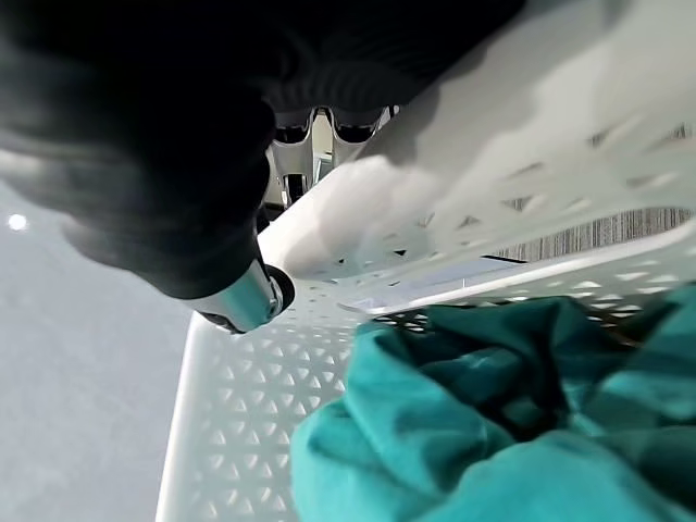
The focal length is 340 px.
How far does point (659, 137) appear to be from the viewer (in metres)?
0.06

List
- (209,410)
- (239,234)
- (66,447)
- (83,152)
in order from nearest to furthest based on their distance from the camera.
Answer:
(83,152), (239,234), (209,410), (66,447)

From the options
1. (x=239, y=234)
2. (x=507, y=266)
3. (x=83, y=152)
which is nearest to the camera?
(x=83, y=152)

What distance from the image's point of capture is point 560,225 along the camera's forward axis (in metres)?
0.08

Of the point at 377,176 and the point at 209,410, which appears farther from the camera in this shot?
the point at 209,410

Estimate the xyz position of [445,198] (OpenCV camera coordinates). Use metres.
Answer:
(0.024, -0.016, 0.071)

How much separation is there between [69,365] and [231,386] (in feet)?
1.61

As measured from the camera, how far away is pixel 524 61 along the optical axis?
0.05 meters

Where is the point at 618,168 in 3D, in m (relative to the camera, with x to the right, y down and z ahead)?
(0.053, -0.020, 0.064)

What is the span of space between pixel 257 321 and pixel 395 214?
50 mm

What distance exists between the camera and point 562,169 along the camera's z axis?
0.06 metres

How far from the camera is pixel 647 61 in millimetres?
45

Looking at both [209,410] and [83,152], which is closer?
[83,152]

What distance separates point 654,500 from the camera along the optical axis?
9.0 cm

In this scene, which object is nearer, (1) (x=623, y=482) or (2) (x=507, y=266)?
(1) (x=623, y=482)

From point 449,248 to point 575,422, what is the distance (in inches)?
3.37

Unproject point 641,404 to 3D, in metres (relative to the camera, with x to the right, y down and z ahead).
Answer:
(0.102, 0.042, 0.112)

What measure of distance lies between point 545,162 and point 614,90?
0.01 meters

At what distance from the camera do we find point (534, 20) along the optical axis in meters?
0.04

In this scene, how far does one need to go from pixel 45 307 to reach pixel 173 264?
60.0 centimetres

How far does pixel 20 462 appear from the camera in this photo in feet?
1.61

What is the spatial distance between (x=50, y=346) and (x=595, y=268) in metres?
0.65

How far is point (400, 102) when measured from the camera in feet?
0.23
